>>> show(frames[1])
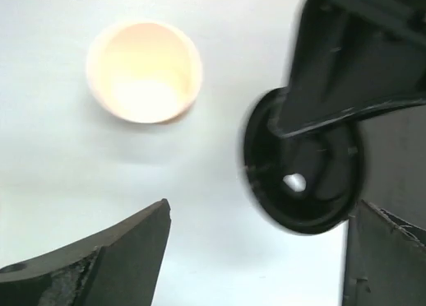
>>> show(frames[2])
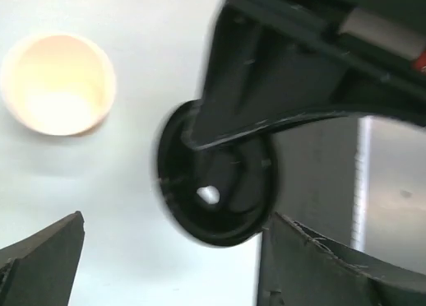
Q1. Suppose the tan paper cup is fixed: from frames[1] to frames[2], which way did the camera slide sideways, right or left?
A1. Right

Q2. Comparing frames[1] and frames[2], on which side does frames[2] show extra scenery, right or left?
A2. Right

